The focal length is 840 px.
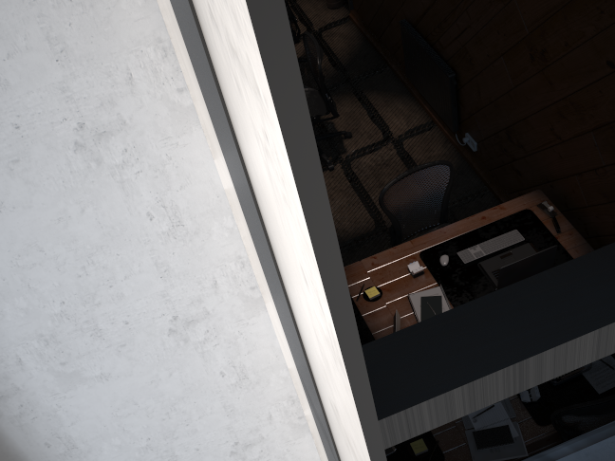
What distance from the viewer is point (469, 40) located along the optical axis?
6517 mm

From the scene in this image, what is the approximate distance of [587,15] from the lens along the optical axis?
4724mm

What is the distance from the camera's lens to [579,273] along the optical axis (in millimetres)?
979

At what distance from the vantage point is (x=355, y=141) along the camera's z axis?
25.8 ft

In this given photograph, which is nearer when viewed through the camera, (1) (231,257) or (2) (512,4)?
(1) (231,257)

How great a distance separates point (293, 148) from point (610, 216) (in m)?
5.11

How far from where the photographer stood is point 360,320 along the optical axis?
5419 mm

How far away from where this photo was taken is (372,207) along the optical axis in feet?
23.7

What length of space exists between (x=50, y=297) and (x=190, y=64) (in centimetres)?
49

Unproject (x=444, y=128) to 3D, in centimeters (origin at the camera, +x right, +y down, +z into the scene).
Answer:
(124, -92, 767)

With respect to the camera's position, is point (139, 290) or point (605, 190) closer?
point (139, 290)

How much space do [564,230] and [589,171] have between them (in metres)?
0.46

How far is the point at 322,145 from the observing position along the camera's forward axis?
7.93 m

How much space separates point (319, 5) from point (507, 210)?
4.71 metres

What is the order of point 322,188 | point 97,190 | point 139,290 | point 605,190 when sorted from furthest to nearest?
point 605,190 > point 139,290 > point 97,190 > point 322,188

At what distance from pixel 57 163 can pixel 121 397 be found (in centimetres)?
45

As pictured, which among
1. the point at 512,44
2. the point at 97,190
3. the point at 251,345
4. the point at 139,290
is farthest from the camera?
the point at 512,44

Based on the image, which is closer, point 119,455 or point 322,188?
point 322,188

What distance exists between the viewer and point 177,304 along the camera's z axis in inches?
47.4

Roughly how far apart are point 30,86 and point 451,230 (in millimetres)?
5075

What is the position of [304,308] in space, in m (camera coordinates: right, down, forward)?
(0.00, 0.05, 0.57)

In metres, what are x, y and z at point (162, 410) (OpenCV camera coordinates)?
(-0.23, 0.29, 1.34)

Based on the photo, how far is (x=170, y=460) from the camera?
56.4 inches
